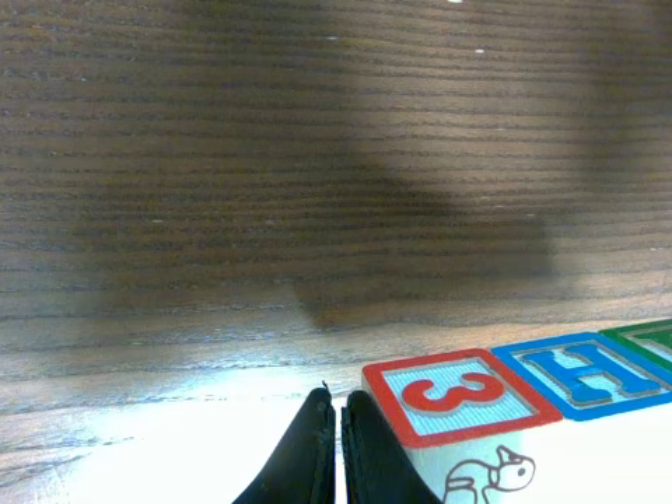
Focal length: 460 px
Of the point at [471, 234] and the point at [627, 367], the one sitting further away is the point at [471, 234].
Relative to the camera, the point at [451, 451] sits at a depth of 7.5cm.
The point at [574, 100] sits 16.1cm from the camera.
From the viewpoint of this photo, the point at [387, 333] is 14.7cm away.
